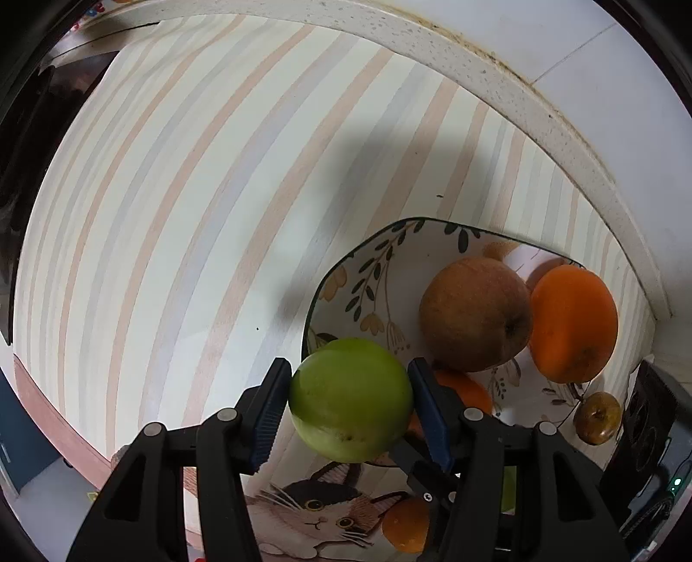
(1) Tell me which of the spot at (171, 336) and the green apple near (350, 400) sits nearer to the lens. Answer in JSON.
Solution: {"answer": "green apple near (350, 400)"}
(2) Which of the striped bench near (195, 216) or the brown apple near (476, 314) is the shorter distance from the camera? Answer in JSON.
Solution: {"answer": "brown apple"}
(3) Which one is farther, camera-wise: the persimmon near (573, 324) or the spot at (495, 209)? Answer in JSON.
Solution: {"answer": "spot at (495, 209)"}
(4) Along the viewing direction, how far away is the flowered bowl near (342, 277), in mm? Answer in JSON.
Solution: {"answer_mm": 139}
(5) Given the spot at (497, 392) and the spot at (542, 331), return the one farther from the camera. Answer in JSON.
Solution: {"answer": "spot at (497, 392)"}
